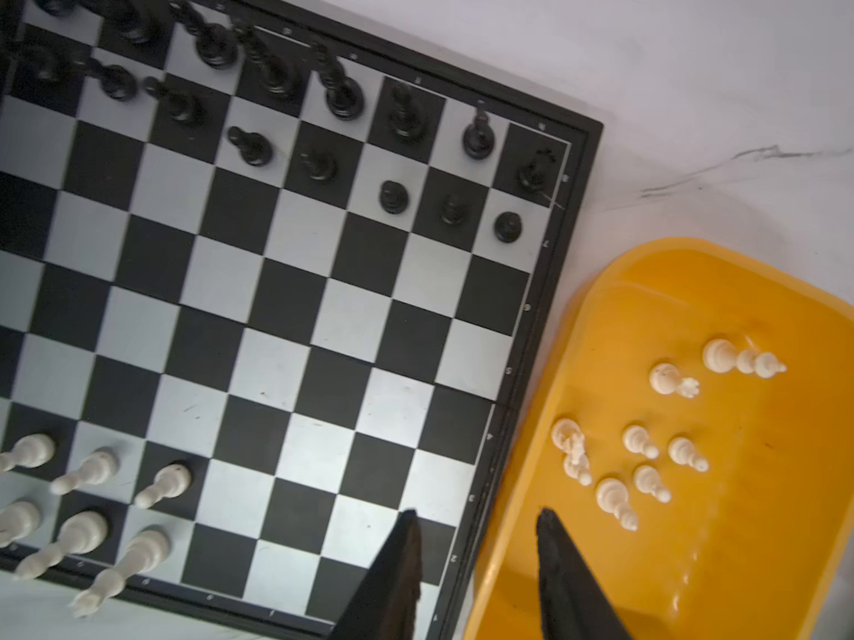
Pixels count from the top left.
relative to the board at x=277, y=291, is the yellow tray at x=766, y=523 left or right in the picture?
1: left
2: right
2: right
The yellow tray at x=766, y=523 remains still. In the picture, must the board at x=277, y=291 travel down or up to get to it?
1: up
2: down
2: down
